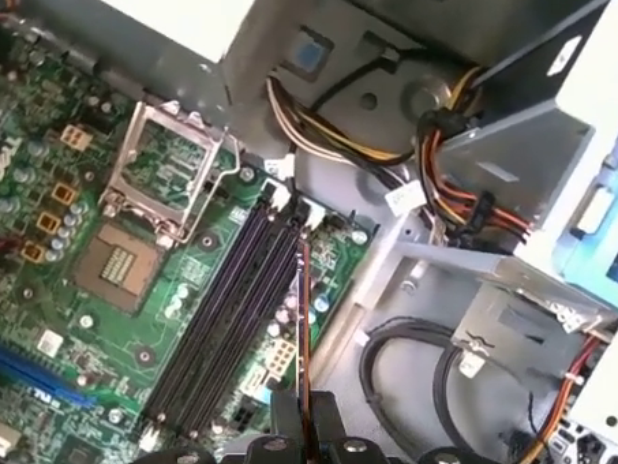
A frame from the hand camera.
What's the depth to the spot at pixel x=494, y=104? Answer in millimeters. Just the number. -> 227
Range to the spot at pixel x=446, y=142? Answer in millimeters. Just the number. -> 263
How far from the camera would you say the spot at pixel x=276, y=153 is? Answer in millimeters. Just the number. -> 308
Would you say the spot at pixel x=487, y=45 sits under 400mm away from the camera? Write 1 for yes and 0 for no. -> 1
need distance the spot at pixel x=494, y=104 to the spot at pixel x=276, y=153
Answer in millimeters. Just the number. -> 124
distance camera the spot at pixel x=274, y=137
Answer in millimeters. Just the number. -> 308
